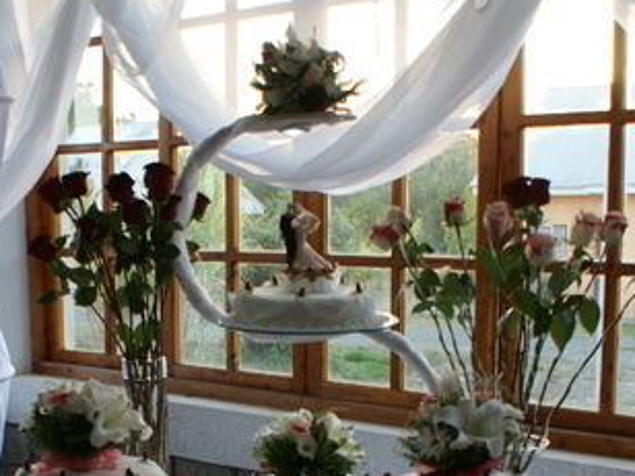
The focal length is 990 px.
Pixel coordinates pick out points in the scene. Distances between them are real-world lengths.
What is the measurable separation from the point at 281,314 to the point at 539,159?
0.99 meters

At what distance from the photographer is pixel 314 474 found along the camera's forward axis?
2.03 metres

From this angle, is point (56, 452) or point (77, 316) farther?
point (77, 316)

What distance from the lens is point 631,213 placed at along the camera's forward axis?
2.45 metres

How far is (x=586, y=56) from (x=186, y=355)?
5.30 feet

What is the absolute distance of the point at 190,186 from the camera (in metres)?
2.17

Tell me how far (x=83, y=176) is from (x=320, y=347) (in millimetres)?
1080

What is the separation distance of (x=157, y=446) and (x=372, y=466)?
70 centimetres

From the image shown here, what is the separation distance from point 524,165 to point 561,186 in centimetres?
12

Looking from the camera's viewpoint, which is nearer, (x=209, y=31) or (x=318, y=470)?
(x=318, y=470)

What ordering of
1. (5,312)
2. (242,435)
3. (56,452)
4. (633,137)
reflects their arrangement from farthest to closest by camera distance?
(5,312) → (242,435) → (633,137) → (56,452)

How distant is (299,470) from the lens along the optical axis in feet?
6.67

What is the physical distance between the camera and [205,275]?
126 inches

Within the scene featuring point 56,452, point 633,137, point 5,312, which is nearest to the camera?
point 56,452

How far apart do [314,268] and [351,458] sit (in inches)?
16.2

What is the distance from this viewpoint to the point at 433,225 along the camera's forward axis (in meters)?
2.72

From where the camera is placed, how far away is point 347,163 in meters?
2.44

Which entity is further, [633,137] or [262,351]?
[262,351]

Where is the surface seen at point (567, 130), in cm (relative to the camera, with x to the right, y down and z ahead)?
(63, -27, 253)

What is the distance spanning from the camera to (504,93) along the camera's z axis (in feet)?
8.54

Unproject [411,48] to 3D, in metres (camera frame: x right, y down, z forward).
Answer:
(0.22, -0.45, 2.41)

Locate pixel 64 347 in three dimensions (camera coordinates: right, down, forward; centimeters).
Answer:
(-95, 41, 372)

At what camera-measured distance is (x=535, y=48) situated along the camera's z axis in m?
2.55
